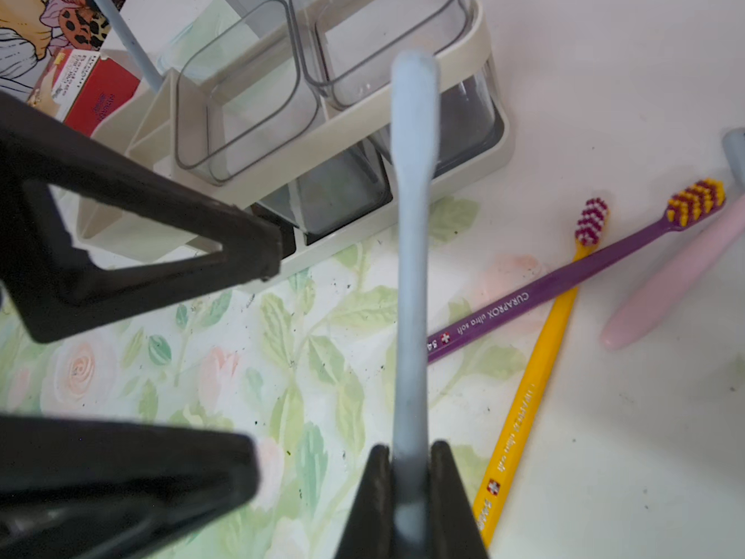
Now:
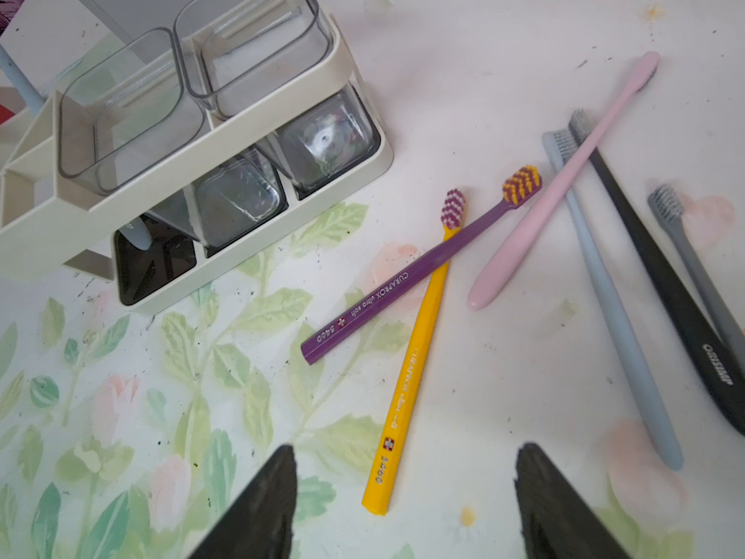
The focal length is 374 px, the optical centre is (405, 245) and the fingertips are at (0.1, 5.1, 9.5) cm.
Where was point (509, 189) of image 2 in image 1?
[678, 207]
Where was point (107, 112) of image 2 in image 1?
[218, 90]
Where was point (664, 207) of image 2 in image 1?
out of view
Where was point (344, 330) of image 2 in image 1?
[449, 347]
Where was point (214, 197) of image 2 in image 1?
[315, 181]
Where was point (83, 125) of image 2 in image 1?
[197, 106]
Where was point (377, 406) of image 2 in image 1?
[480, 438]
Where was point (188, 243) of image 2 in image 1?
[288, 228]
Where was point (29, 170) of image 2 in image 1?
[149, 154]
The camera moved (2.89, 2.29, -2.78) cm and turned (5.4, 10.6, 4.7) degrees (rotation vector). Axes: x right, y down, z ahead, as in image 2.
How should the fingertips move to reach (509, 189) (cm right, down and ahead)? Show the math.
Match in image 1: (678, 207)
Lens distortion: small
Corrected for the turn = (678, 207) rotated by (-5.4, -10.6, -4.7) degrees = (580, 227)
Shift in x = 580 - 509 = 71 px
Pixels from centre = 580 - 405 = 175 px
Depth = (focal length * move right - pixels from centre * move ahead) / shift = (374 * 2.89 - 175 * (-2.78)) / 71 = (1080.86 - (-486.5)) / 71 = 1567.36 / 71 = 22.1 cm
Right of the camera ~ 6.2 cm
Down from the camera ~ -3.1 cm
Offset = (right, down, depth) - fingertips = (6.2, -3.1, 22.1) - (0.1, 5.1, 9.5) = (6.1, -8.2, 12.6) cm
Would the fingertips close on that exact spot? no
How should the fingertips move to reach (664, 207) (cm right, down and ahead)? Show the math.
Match in image 1: out of view, so can't triangulate
Estimated depth ~ 21.3 cm
Right of the camera ~ 14.8 cm
Down from the camera ~ -2.0 cm
Offset = (right, down, depth) - fingertips = (14.8, -2.0, 21.3) - (0.1, 5.1, 9.5) = (14.7, -7.1, 11.8) cm
Would the fingertips close on that exact spot? no
